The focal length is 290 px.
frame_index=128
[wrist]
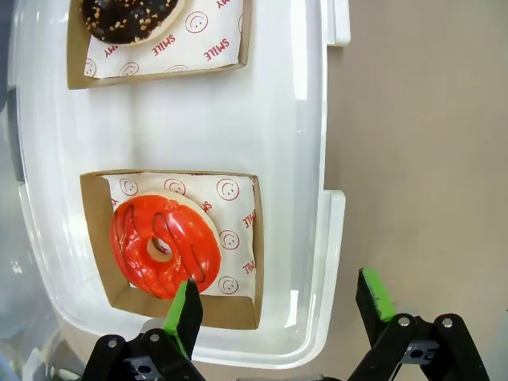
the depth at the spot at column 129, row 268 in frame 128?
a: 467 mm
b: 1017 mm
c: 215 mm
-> c
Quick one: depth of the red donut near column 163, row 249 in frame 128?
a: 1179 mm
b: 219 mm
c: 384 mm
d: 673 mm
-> b
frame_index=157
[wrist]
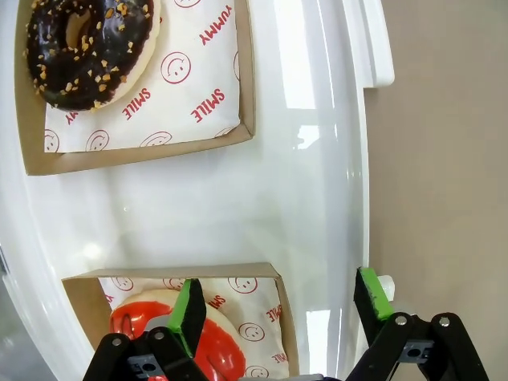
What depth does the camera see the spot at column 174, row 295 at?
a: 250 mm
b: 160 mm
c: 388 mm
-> b
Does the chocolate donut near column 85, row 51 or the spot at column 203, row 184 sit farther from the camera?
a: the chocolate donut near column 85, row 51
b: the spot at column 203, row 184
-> b
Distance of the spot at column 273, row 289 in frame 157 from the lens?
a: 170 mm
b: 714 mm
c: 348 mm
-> a
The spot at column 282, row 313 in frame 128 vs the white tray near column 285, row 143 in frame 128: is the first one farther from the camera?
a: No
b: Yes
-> b
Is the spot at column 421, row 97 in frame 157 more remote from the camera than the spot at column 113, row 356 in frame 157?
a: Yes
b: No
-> a
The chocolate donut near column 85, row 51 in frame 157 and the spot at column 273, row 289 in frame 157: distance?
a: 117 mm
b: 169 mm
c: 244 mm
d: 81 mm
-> b
